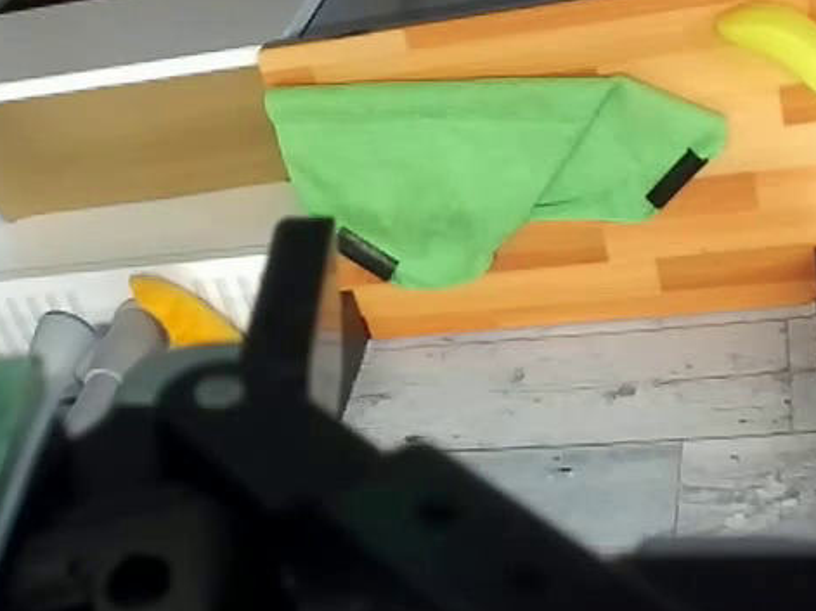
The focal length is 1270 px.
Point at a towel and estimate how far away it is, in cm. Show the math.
Location: (456, 160)
Endpoints: (292, 190), (691, 176)
Size in the image = √((691 − 292)² + (190 − 176)²) = 399 px
Real size ≈ 26.4 cm
Depth = focal length × real size ÷ size in the image = 1270 × 26.4 ÷ 399 = 84.0 cm
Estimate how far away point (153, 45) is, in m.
0.917
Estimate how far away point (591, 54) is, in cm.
78.8
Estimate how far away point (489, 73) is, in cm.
81.1
